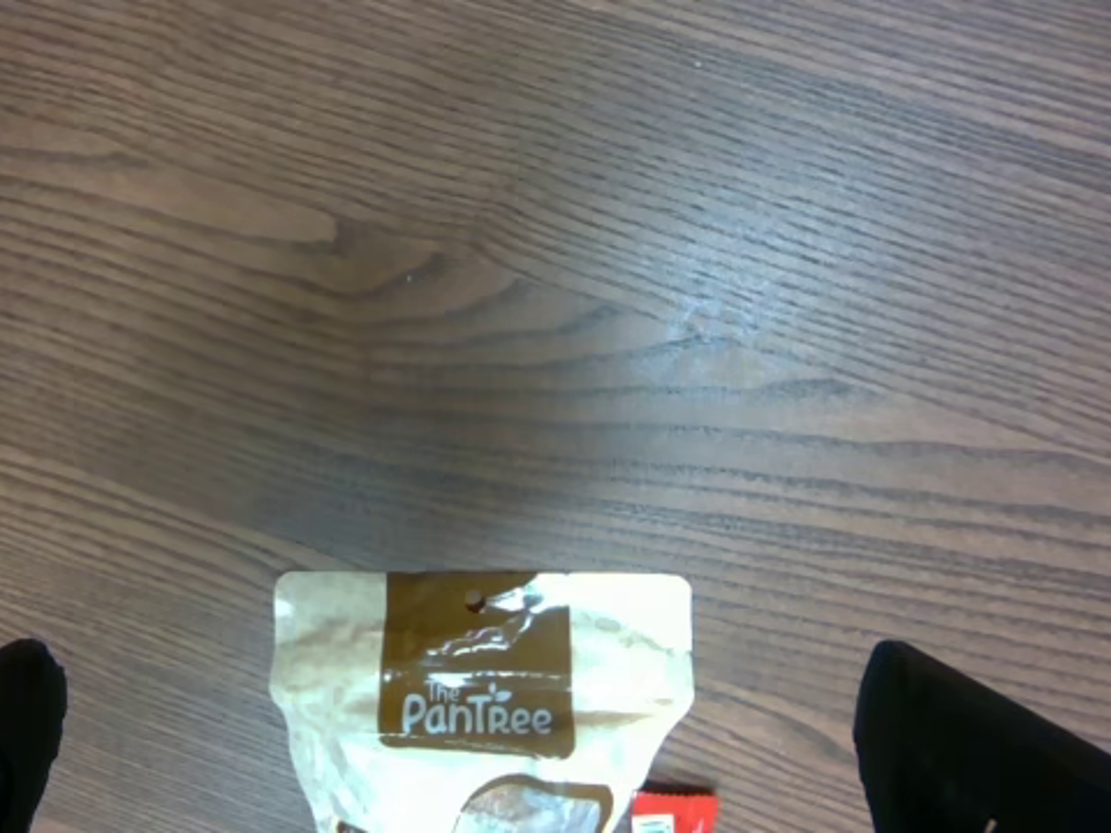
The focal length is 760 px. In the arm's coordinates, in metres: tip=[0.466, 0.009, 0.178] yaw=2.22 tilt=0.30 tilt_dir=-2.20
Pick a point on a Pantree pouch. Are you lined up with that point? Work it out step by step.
Pantree pouch: at (482, 690)
Where the gripper would land: (489, 428)
Gap right in the image: about 0.000 m
Gap up in the image: about -0.092 m
Image right, in the arm's axes = (cos(yaw), sin(yaw)) = (cos(2.22), sin(2.22)) = (-0.605, 0.797)
Image up, in the arm's axes = (-sin(yaw), cos(yaw)) = (-0.797, -0.605)
Move = gap right * image right + gap up * image up = 0.000 * (-0.605, 0.797) + (-0.092) * (-0.797, -0.605) = (0.073, 0.056) m
New position = tip + move = (0.466, 0.009) + (0.073, 0.056) = (0.539, 0.065) m
Distance to move = sqrt(0.073^2 + 0.056^2) = 0.092 m
Lined up (within 0.02 m)? 0.092 >= 0.02, so no
